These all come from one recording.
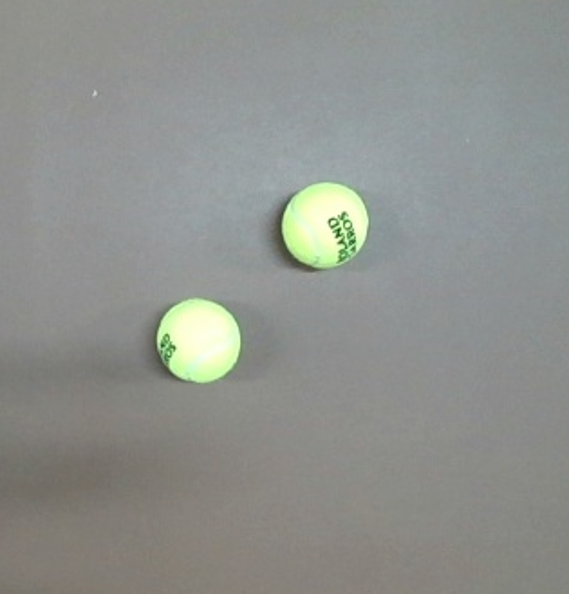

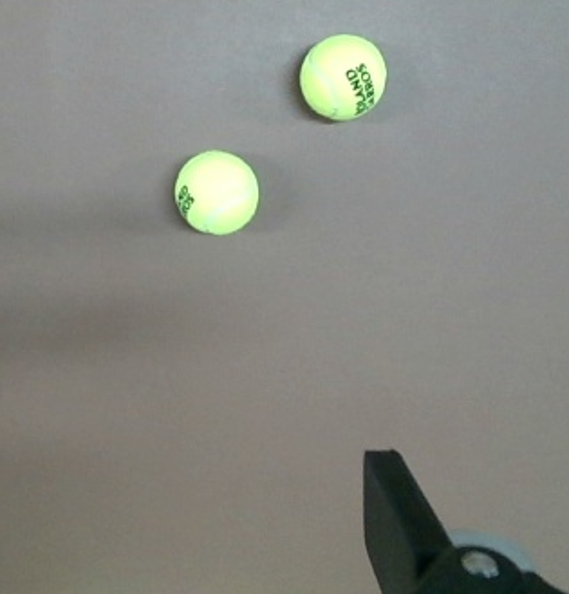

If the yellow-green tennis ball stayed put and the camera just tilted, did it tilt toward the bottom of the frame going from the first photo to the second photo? yes
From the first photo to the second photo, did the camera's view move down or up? down
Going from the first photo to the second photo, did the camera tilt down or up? down
